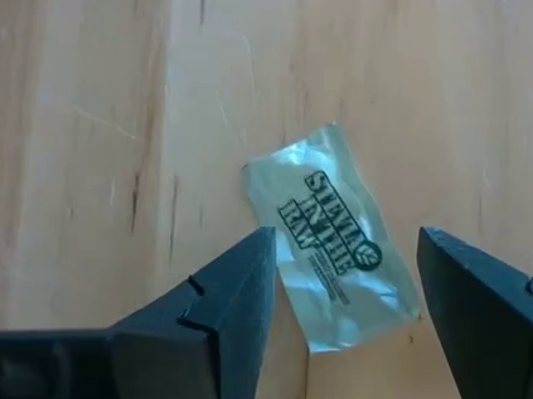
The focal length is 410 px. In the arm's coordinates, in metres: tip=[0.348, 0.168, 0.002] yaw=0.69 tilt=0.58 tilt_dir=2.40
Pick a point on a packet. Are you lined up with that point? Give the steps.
Packet: pixel (352, 295)
Spot straight below the gripper: (358, 250)
Gap right in the image ≈ -0.002 m
Gap up in the image ≈ -0.012 m
Image right, in the arm's axes = (cos(yaw), sin(yaw)) = (cos(0.69), sin(0.69)) = (0.771, 0.637)
Image up, in the arm's axes = (-sin(yaw), cos(yaw)) = (-0.637, 0.771)
Move = gap right × image right + gap up × image up = -0.002 × (0.771, 0.637) + (-0.012) × (-0.637, 0.771) = (0.006, -0.011) m
New position = tip + move = (0.348, 0.168) + (0.006, -0.011) = (0.354, 0.157) m
Distance to move = √(0.006² + (-0.011)²) = 0.013 m
Lined up (within 0.02 m)? 0.013 < 0.02, so yes
